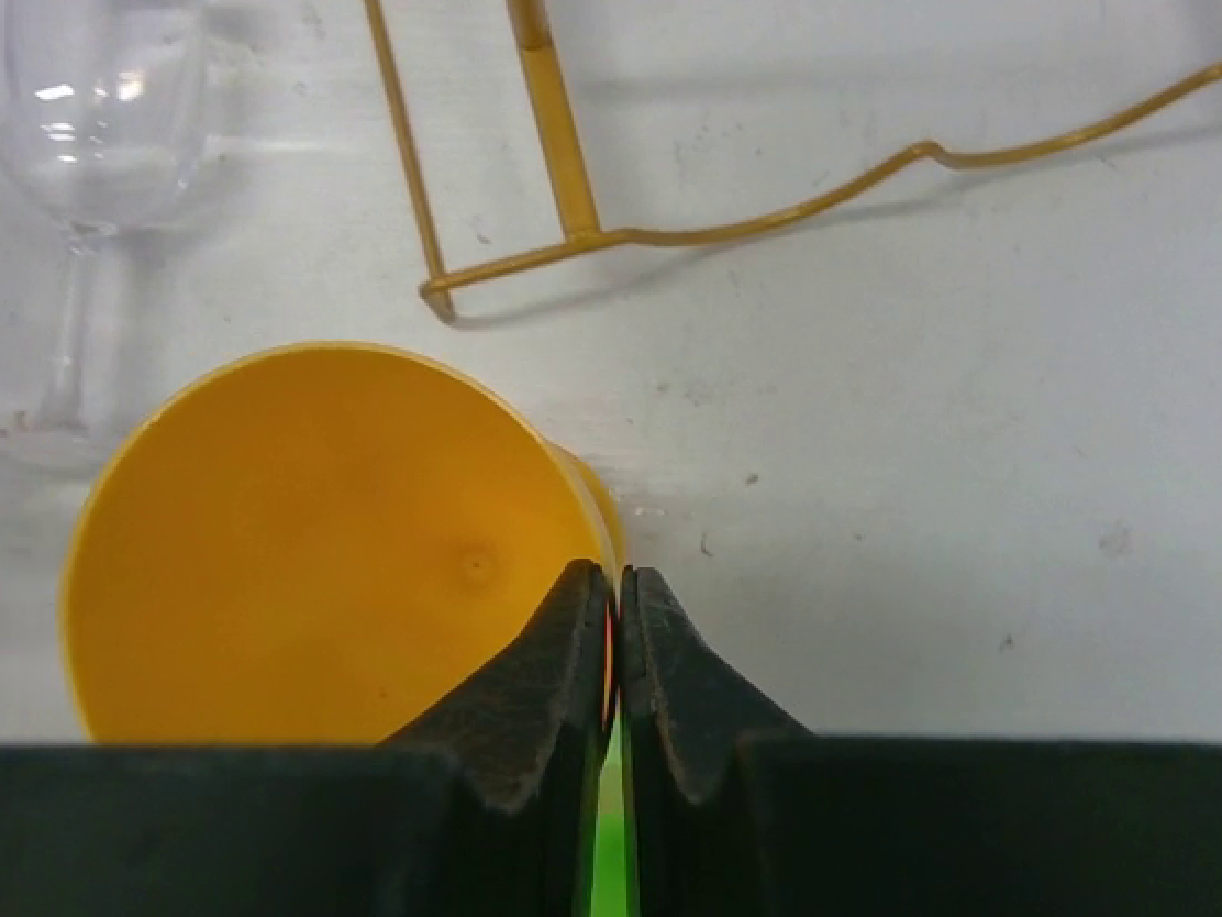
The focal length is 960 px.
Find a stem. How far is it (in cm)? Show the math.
Pixel: (62, 405)
Endpoints: (59, 427), (77, 232)
Apparent span = sqrt((77 - 59)^2 + (427 - 232)^2) = 196 px
True span ≈ 7.4 cm
Depth = focal length * true span / apparent span = 960 * 7.4 / 196 = 36.2 cm
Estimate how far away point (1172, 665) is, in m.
0.335
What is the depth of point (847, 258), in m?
0.351
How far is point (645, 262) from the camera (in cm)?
35.2
